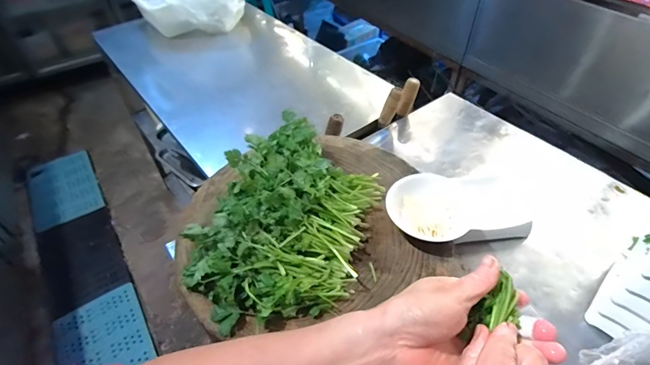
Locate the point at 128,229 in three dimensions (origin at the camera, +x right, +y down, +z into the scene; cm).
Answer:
(-86.0, 20.6, 158.9)

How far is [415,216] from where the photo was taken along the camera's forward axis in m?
0.558

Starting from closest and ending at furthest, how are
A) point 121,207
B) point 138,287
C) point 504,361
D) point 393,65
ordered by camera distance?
1. point 504,361
2. point 138,287
3. point 121,207
4. point 393,65

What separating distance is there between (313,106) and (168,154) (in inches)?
23.13

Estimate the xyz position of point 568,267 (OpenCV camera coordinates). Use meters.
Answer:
(0.405, 0.142, 0.604)

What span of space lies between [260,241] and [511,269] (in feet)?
1.380

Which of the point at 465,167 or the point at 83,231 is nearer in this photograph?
the point at 465,167

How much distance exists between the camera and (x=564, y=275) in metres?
0.593

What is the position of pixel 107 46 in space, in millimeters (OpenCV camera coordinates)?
(-711, -445, 1186)

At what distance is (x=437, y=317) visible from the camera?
25.8cm

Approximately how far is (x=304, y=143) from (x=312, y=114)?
334mm

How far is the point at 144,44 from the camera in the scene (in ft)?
3.990

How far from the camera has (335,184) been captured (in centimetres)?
56.1

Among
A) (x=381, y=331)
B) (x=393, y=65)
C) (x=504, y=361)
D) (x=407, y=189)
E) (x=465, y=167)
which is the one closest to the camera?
(x=504, y=361)

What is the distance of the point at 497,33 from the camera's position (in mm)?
1548

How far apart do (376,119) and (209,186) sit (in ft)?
1.458

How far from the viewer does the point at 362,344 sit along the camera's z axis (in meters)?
0.265

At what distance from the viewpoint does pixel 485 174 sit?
777mm

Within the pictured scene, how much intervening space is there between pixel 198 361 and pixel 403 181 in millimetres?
368

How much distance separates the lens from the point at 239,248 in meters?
0.463

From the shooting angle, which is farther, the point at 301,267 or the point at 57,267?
the point at 57,267

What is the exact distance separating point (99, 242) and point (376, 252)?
145.8cm
